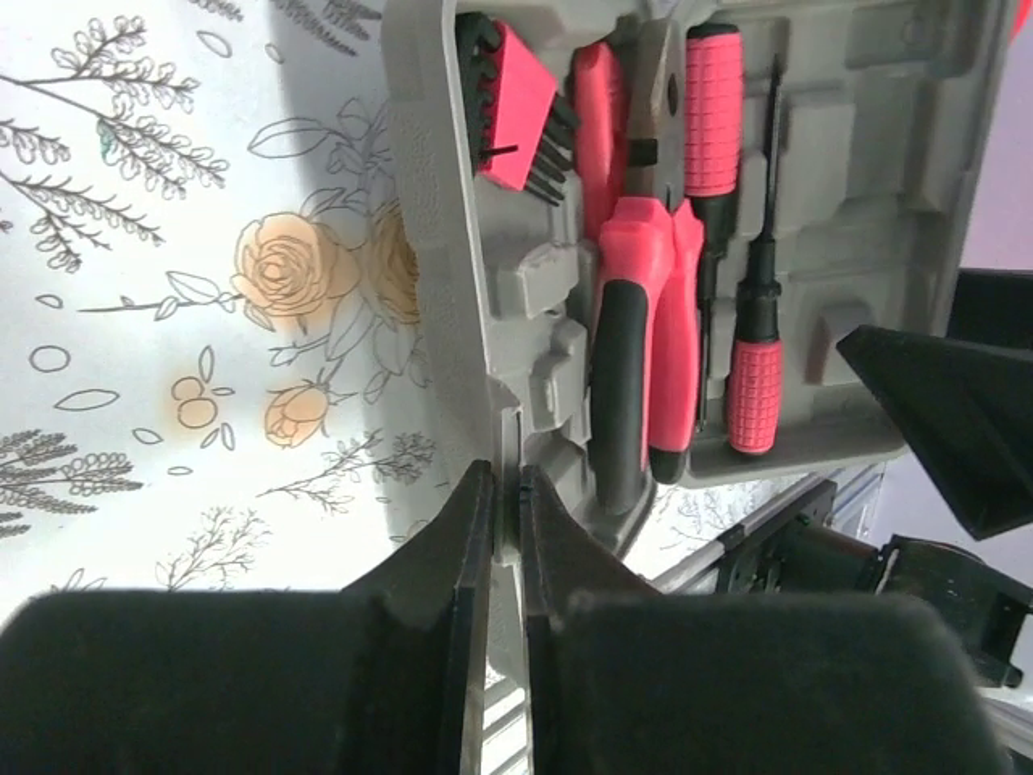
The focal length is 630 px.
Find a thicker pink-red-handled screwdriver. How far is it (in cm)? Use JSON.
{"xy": [754, 380], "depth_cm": 27.0}
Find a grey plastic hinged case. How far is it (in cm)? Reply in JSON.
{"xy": [891, 79], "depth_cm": 23.0}
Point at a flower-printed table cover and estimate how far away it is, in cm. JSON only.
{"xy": [217, 412], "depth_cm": 15.4}
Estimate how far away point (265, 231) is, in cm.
15.0
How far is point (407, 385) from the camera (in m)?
0.194
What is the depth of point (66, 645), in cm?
3.2
